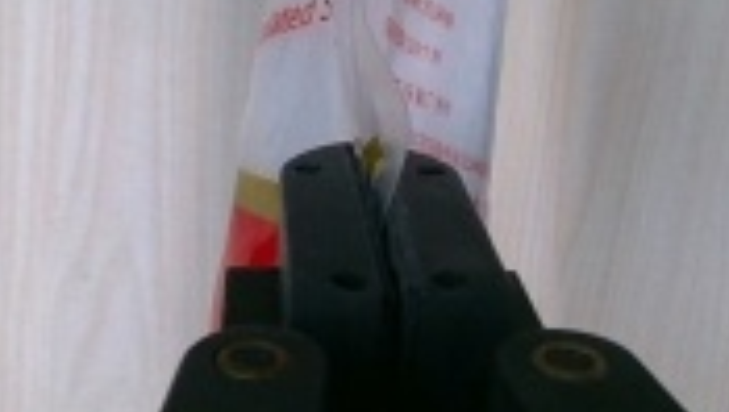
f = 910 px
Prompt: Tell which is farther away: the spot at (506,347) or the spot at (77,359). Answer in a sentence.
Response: In terms of distance to the camera, between the spot at (506,347) and the spot at (77,359) the larger belongs to the spot at (77,359).

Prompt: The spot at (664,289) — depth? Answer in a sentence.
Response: Seen from the camera, the spot at (664,289) lies at a depth of 33.4 cm.

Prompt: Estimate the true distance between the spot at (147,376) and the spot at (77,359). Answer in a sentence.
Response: The distance from the spot at (147,376) to the spot at (77,359) is 3.1 cm.

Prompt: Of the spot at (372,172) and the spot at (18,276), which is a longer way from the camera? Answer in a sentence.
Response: For the spot at (372,172) versus the spot at (18,276), the deeper object is the spot at (18,276).

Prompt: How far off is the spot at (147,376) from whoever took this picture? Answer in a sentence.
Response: The z-distance from the camera to the spot at (147,376) is 36.3 cm.

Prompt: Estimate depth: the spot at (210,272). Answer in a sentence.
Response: Relative to the camera, the spot at (210,272) sits at a depth of 35.5 cm.

